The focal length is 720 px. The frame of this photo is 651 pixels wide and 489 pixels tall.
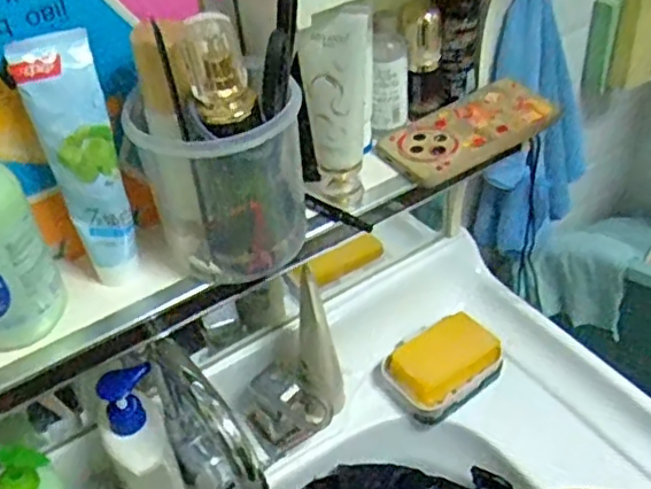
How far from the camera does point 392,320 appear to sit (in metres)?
0.819

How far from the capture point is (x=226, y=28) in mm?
454

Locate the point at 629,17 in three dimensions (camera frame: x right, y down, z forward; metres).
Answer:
(0.359, -0.268, 0.841)

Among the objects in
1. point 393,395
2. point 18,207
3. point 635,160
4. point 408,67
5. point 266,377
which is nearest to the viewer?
point 18,207

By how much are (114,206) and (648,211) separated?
92.7 cm

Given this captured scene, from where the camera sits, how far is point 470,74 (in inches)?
26.71

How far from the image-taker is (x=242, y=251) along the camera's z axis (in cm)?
53.6

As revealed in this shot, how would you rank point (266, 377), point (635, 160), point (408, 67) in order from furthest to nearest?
point (635, 160) > point (266, 377) > point (408, 67)

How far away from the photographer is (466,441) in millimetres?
765

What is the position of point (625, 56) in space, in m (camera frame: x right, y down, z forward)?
(0.381, -0.239, 0.907)

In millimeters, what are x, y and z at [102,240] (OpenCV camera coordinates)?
(-164, -3, 528)

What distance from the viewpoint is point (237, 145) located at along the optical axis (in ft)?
1.510

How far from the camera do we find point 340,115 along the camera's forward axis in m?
0.554

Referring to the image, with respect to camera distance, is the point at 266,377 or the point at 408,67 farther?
the point at 266,377

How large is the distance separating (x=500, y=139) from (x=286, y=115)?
24.2 cm

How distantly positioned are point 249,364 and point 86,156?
0.340 m

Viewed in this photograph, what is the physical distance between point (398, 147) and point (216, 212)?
0.199 m

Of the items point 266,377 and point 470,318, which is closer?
point 266,377

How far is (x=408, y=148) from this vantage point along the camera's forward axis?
636 millimetres

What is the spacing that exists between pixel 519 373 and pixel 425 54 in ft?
1.197

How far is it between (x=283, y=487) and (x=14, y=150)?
0.436 metres

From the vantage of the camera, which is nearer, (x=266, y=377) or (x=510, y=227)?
(x=266, y=377)

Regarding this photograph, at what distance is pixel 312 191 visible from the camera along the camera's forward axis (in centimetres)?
61.7
